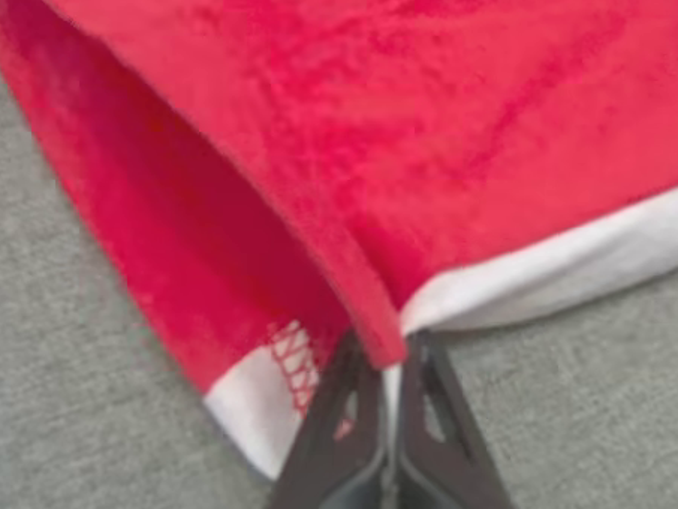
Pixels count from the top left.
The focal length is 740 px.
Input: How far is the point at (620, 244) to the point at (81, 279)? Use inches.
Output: about 3.3 in
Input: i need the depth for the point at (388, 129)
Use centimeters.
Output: about 12.5 cm
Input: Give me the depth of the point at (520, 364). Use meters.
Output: about 0.111 m
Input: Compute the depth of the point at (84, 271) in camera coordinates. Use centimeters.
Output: about 10.5 cm
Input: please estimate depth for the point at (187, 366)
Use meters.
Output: about 0.100 m
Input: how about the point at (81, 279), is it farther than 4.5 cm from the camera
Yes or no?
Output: yes
